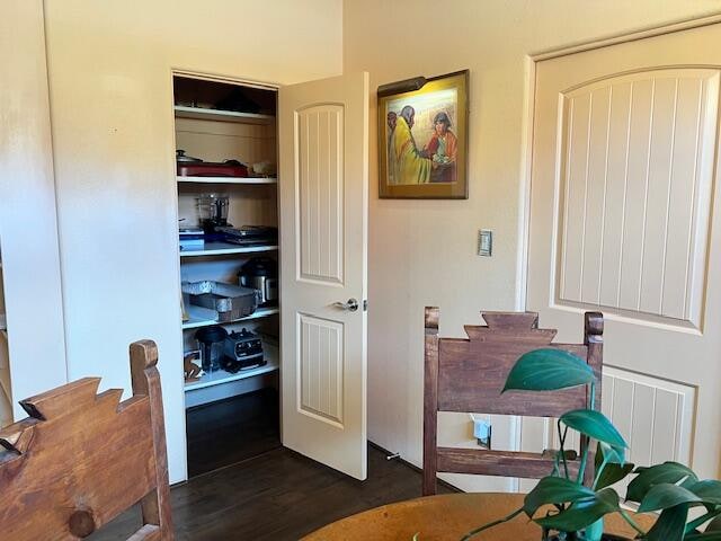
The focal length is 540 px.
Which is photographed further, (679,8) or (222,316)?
(222,316)

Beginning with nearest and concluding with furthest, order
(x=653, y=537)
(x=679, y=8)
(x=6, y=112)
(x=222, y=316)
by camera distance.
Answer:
(x=653, y=537) → (x=679, y=8) → (x=6, y=112) → (x=222, y=316)

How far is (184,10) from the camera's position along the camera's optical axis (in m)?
2.46

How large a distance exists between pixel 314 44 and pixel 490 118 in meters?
1.17

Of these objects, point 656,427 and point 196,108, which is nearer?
point 656,427

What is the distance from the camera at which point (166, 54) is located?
242 centimetres

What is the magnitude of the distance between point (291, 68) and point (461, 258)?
136 cm

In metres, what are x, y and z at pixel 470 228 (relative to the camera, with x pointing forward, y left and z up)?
(2.41, -0.49, 0.19)

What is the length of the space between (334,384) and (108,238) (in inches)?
49.3

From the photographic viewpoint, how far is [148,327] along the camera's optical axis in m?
2.49

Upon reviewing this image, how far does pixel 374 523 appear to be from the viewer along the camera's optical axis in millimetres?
1078

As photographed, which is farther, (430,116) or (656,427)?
(430,116)

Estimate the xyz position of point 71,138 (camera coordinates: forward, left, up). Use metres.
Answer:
(2.21, 1.18, 0.54)

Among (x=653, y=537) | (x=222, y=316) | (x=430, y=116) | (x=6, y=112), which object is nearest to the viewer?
(x=653, y=537)

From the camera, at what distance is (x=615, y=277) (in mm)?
1969

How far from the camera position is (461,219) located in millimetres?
2445

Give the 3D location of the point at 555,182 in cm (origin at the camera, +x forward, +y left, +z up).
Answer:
(213, -77, 35)

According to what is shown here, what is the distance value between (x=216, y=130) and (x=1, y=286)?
1.72 meters

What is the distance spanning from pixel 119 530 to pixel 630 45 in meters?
2.74

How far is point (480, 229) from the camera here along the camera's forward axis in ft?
7.76

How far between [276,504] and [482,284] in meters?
1.38

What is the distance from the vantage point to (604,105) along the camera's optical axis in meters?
1.95

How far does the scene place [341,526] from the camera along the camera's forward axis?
1063 mm
